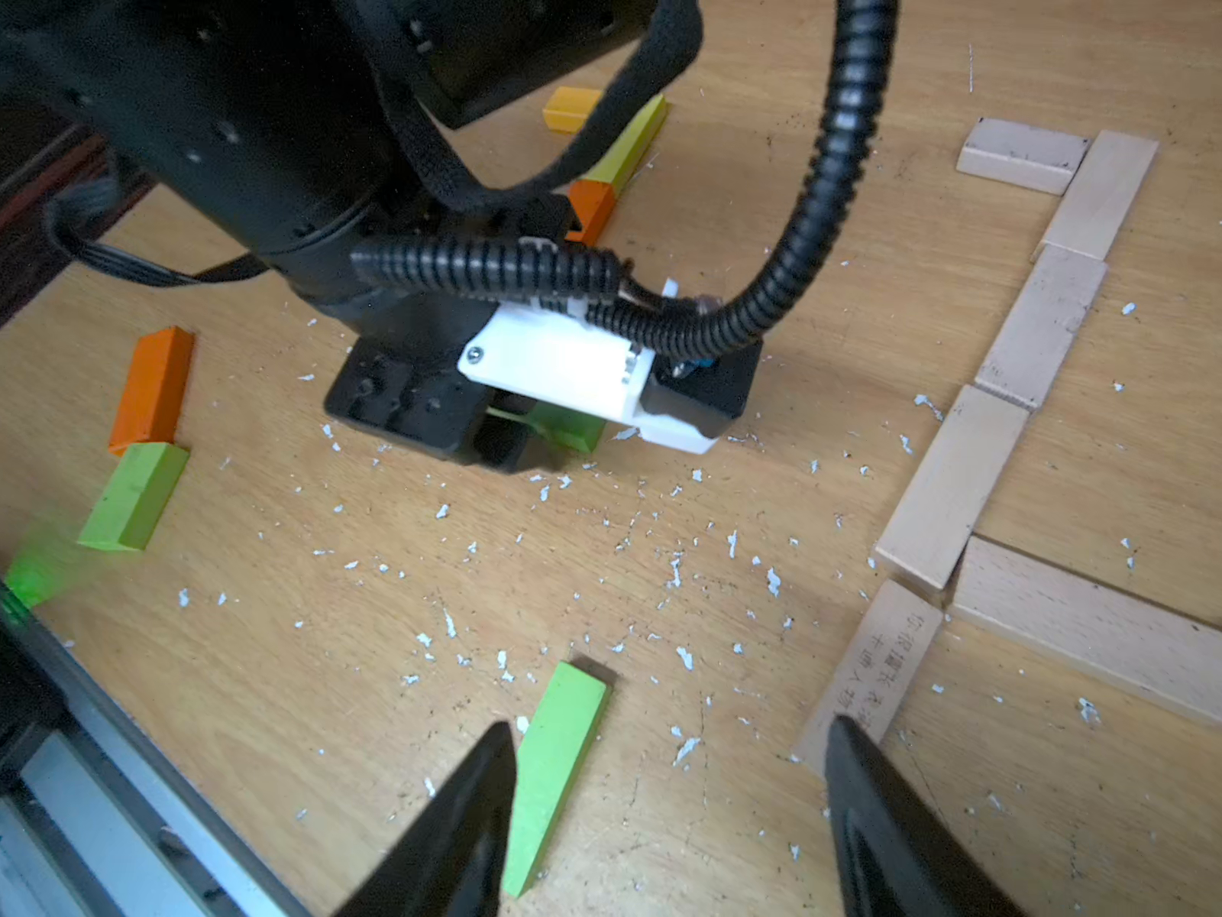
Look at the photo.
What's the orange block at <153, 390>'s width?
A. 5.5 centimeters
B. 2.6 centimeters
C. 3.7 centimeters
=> C
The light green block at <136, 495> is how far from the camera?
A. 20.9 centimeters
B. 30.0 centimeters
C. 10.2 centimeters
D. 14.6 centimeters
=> B
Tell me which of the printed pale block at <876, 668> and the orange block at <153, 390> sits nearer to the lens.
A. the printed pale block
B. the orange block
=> A
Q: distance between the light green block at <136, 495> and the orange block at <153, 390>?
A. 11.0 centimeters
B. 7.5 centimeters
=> B
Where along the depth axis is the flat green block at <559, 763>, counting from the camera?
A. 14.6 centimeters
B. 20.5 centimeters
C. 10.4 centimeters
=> B
